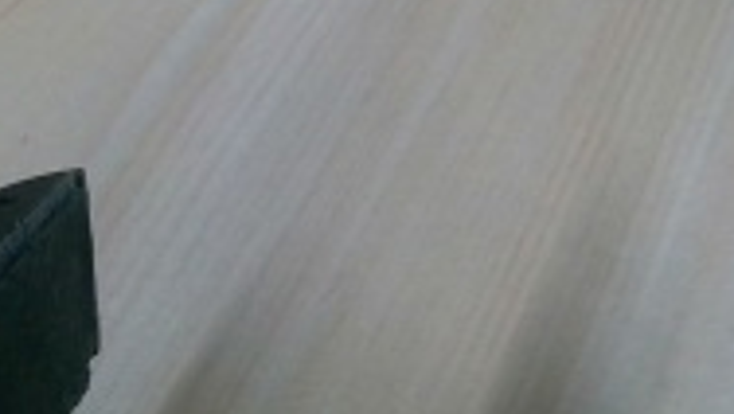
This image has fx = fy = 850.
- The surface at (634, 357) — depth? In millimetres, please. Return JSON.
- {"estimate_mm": 128}
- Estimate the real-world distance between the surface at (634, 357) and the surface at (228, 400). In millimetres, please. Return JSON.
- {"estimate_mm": 60}
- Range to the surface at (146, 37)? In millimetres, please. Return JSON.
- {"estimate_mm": 147}
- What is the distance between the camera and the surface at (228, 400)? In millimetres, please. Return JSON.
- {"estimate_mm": 122}
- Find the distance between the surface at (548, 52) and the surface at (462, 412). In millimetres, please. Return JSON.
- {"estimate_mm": 65}
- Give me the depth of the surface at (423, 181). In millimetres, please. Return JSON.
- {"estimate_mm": 138}
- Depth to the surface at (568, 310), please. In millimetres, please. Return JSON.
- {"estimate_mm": 130}
